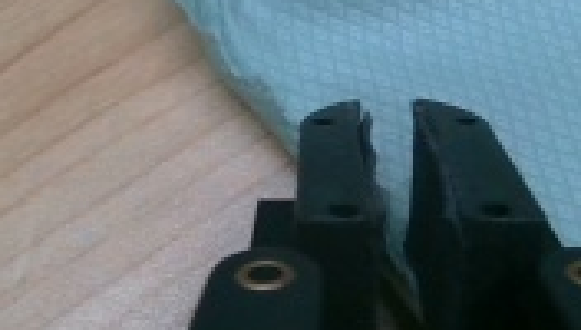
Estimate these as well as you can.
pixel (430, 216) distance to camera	82 mm
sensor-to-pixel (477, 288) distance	73 mm
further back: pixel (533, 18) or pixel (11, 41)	pixel (11, 41)
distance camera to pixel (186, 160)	123 mm
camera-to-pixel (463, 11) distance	117 mm
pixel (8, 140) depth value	129 mm
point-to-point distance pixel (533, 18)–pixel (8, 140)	93 mm
